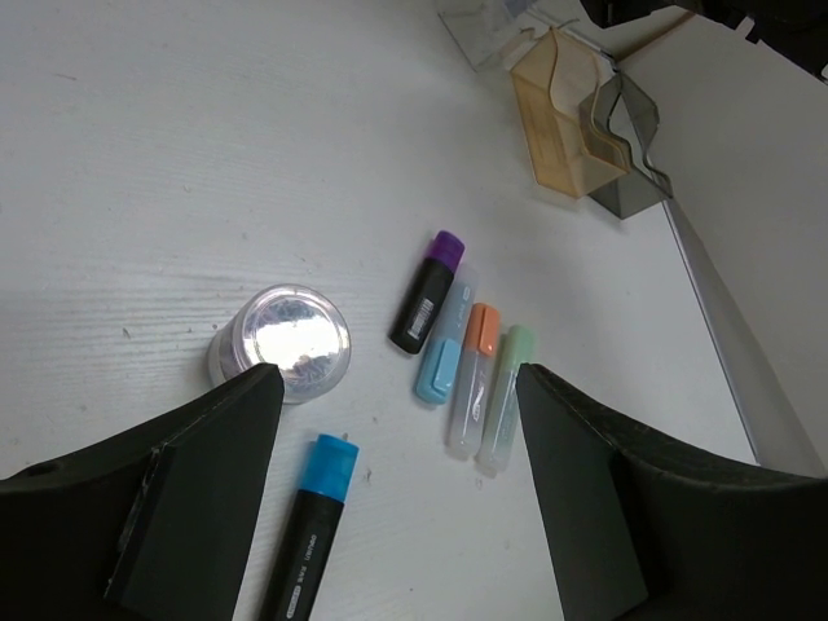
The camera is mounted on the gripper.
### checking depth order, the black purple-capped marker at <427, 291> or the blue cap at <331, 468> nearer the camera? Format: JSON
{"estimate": "blue cap"}

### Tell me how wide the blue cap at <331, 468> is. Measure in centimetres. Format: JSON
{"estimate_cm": 2.4}

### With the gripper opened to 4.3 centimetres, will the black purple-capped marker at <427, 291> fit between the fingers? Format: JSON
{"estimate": true}

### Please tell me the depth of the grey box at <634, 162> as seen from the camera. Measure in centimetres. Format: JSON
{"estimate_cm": 54.8}

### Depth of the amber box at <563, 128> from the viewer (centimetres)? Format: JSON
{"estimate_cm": 54.7}

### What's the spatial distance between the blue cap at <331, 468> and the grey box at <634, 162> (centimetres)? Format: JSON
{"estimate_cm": 46.7}

